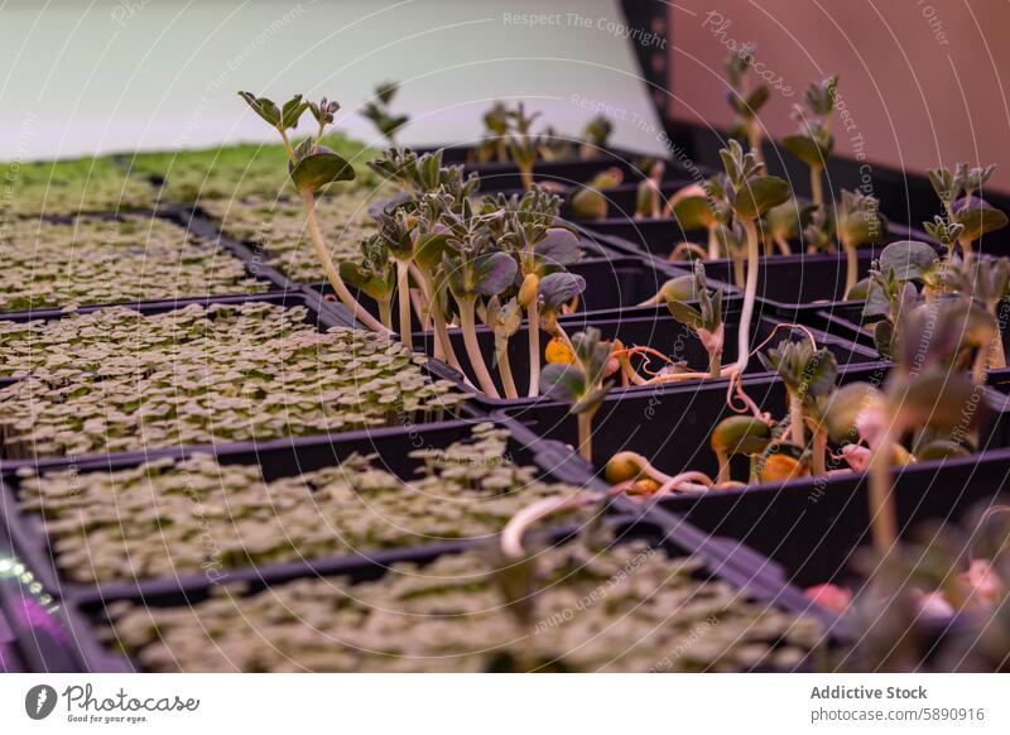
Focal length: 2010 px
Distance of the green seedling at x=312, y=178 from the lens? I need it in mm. 642
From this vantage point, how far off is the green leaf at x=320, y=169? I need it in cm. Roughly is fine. 64
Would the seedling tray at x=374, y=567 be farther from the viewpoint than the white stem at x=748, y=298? no
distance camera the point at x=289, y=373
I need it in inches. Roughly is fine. 24
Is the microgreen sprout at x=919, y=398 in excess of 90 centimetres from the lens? no
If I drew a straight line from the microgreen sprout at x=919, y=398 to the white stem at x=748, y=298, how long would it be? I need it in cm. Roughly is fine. 24
